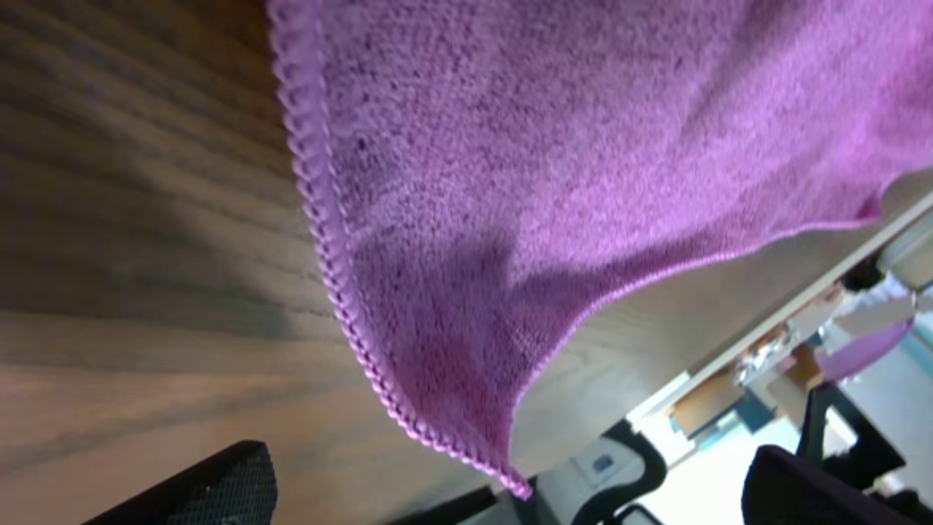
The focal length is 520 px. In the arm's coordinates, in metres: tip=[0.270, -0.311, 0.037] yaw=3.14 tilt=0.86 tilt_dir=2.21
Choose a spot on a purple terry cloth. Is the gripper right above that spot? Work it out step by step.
Purple terry cloth: at (560, 149)
Going straight down, the gripper lands at: (419, 346)
Error right in the image ≈ 0.045 m
Error up in the image ≈ 0.017 m
Image right, in the arm's axes = (cos(yaw), sin(yaw)) = (cos(3.14), sin(3.14)) = (-1.000, 0.002)
Image up, in the arm's axes = (-sin(yaw), cos(yaw)) = (-0.002, -1.000)
Move = error right · image right + error up · image up = 0.045 · (-1.000, 0.002) + 0.017 · (-0.002, -1.000) = (-0.045, -0.017) m
New position = tip + move = (0.270, -0.311) + (-0.045, -0.017) = (0.225, -0.328) m
Distance to move = √((-0.045)² + (-0.017)²) = 0.048 m
Lined up (within 0.02 m)? 0.048 ≥ 0.02, so no
